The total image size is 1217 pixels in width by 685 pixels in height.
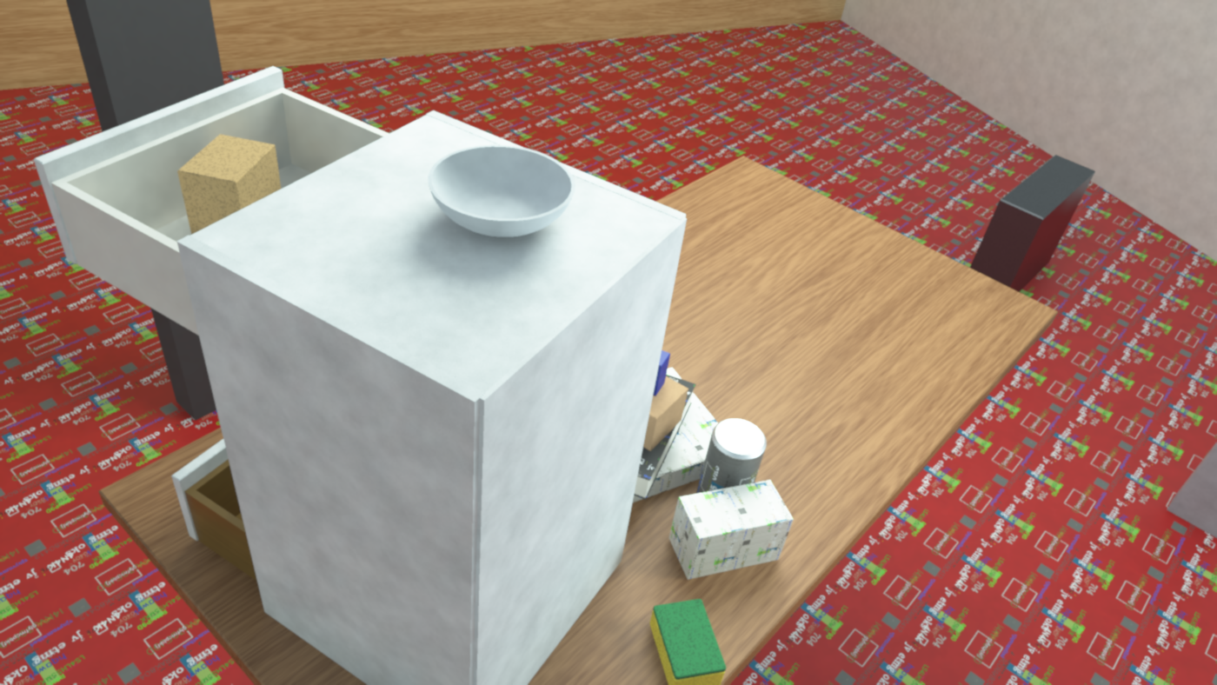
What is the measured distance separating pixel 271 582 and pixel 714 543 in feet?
1.558

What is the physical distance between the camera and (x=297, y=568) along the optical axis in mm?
867

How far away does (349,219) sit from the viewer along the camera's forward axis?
2.349 feet

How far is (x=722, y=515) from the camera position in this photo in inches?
41.19

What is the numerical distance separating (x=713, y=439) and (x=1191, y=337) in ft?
9.142

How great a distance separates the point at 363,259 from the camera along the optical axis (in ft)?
2.226

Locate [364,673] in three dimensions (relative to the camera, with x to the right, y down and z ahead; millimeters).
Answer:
(-245, 333, 916)

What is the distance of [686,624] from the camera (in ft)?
3.224

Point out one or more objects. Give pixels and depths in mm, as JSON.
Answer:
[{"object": "box", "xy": [227, 179], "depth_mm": 800}]

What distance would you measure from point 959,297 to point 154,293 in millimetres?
1276

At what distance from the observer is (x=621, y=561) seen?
1.078 meters

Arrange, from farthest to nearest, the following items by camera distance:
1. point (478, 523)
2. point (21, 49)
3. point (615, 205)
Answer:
point (21, 49) > point (615, 205) > point (478, 523)

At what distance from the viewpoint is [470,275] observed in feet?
2.224

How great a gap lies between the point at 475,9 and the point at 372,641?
12.478 feet

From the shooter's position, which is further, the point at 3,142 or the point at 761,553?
the point at 3,142

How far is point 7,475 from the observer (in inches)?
85.21

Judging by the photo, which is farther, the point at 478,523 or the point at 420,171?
the point at 420,171

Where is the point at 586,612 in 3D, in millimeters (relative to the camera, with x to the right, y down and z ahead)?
(-25, 302, 1020)
